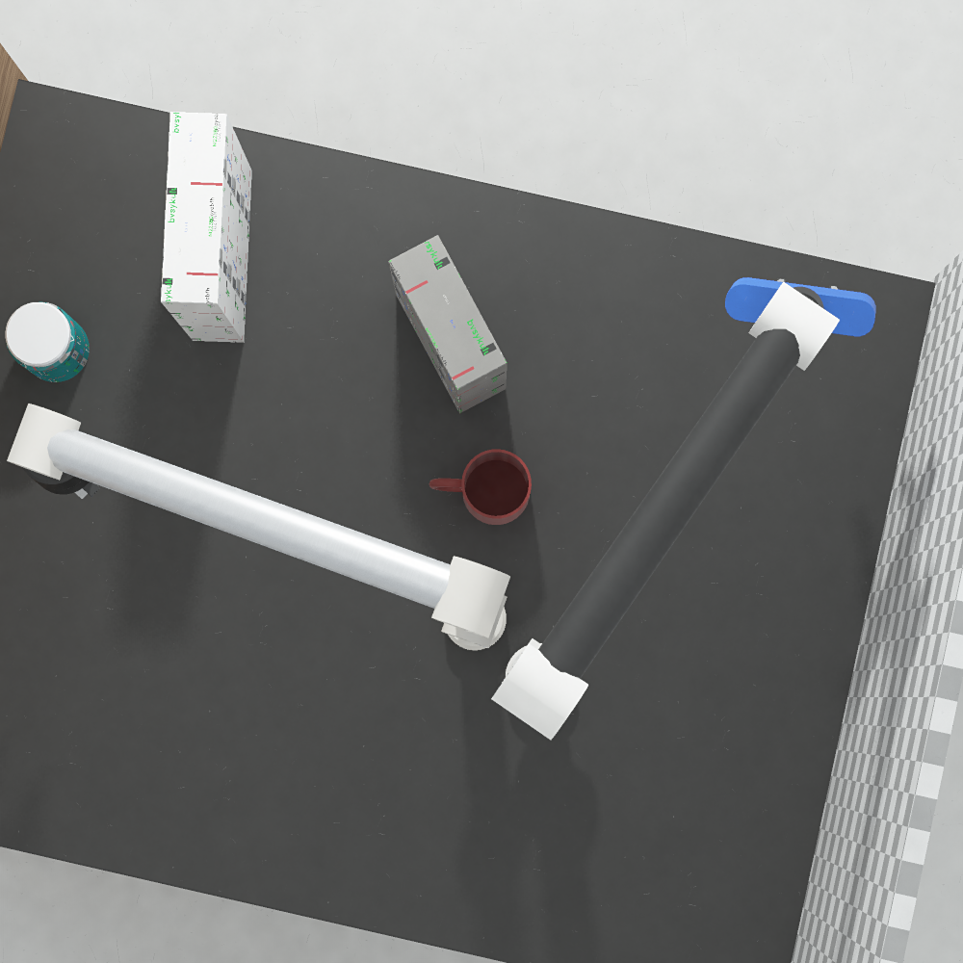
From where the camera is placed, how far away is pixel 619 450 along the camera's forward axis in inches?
112.06

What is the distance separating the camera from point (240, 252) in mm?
2780

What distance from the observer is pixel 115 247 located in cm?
286.8

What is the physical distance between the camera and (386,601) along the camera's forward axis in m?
2.832

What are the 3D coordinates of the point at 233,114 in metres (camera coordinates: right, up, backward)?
(-0.346, 0.513, -3.500)

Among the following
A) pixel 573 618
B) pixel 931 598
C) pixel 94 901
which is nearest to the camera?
pixel 573 618

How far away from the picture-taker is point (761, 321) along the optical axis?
2.324 m

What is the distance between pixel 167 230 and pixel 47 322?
22.8cm

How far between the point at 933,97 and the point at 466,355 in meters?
1.155

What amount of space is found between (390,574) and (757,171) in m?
1.447

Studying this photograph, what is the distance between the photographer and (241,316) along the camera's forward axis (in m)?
2.816

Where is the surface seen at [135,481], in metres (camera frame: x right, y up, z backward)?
(-0.320, 0.000, -2.315)

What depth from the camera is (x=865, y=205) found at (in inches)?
137.25

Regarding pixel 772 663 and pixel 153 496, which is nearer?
pixel 153 496

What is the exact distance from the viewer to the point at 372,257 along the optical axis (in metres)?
2.866

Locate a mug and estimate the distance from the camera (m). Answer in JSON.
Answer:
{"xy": [492, 486], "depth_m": 2.839}

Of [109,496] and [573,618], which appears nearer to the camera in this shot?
[573,618]

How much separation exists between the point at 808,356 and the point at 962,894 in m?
1.322
